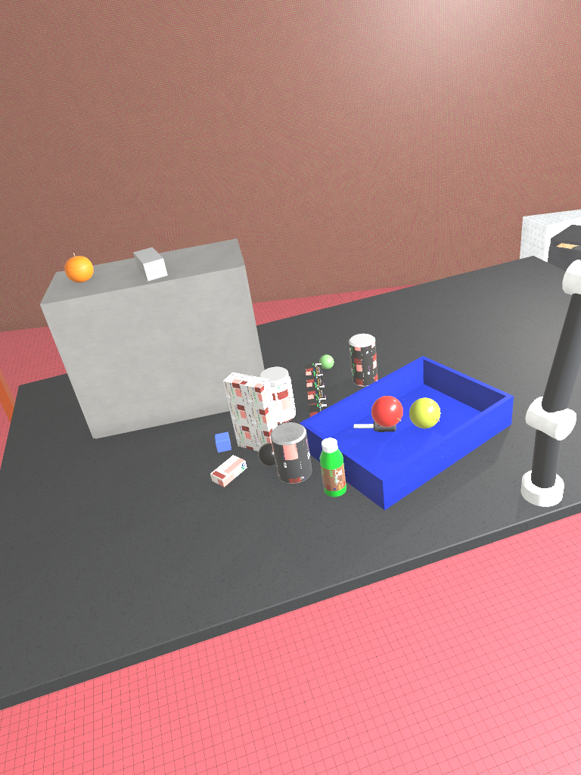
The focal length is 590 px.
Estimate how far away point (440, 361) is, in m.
1.55
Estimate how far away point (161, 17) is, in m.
3.19
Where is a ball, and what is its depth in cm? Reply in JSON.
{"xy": [266, 455], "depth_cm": 125.0}
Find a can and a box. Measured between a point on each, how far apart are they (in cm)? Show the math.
Can: at (363, 359), depth ~ 144.8 cm
Box: at (228, 471), depth ~ 125.0 cm
Difference in the image plane ~ 39.7 cm
Depth difference = 144.8 - 125.0 = 19.8 cm
Straight-line distance = sqrt(difference in the image plane**2 + depth difference**2) = sqrt(39.7**2 + 19.8**2) = 44.4 cm
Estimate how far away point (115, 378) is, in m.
1.39
